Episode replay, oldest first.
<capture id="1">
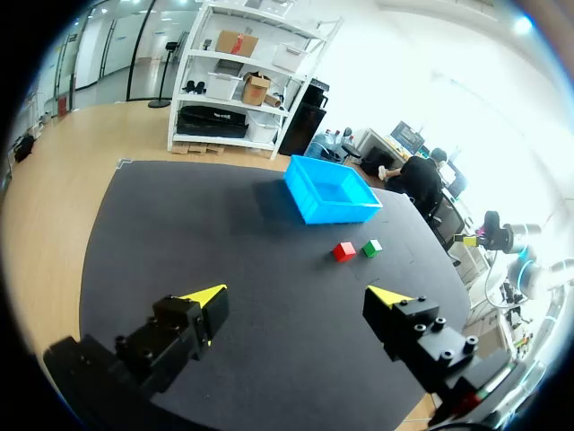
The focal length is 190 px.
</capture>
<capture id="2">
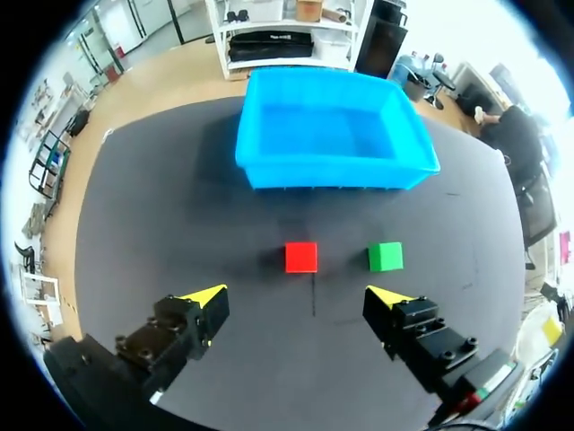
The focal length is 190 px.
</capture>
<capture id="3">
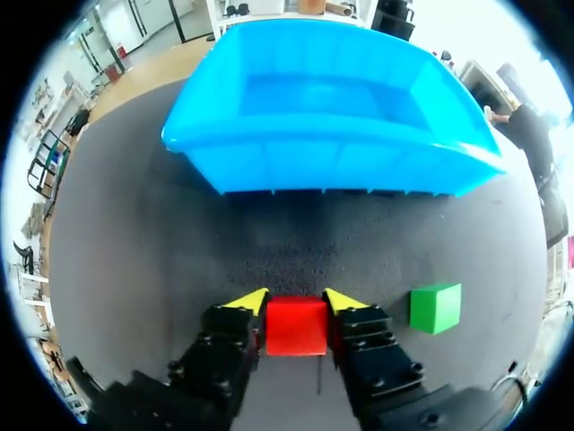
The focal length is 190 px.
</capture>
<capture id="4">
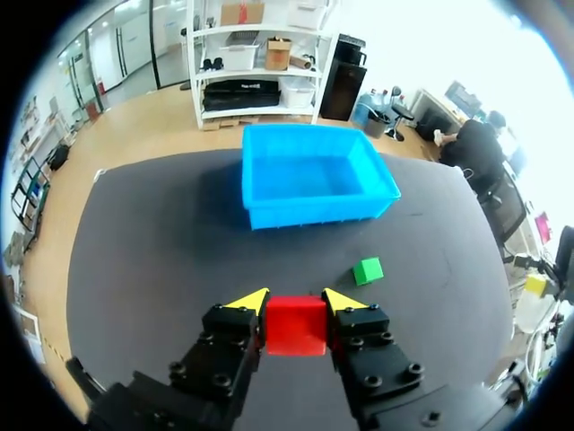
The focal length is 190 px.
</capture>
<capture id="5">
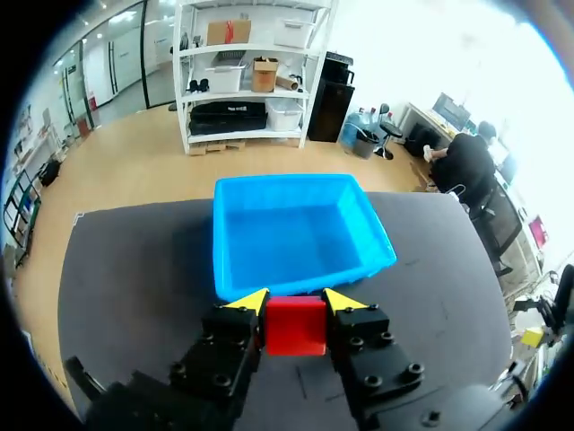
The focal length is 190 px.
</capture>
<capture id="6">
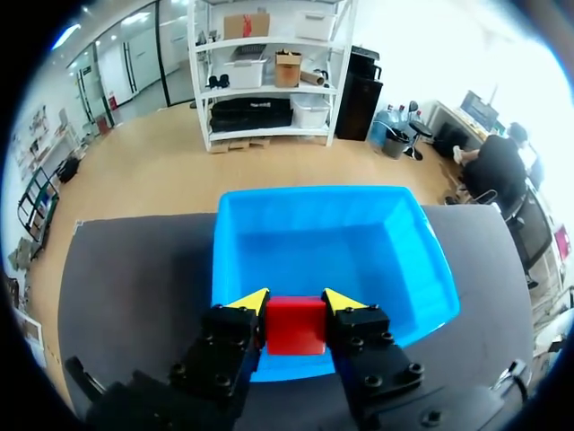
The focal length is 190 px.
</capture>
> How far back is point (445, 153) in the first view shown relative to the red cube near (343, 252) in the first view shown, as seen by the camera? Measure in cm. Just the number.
123.5
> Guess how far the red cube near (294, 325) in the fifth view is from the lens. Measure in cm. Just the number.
8.9
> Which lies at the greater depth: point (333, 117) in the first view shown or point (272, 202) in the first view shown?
point (333, 117) in the first view shown
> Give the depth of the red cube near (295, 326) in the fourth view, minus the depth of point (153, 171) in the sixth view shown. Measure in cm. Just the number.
-122.2
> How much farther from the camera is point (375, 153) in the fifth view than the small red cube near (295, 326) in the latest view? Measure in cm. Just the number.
190.0
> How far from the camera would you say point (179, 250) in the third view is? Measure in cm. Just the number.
11.7
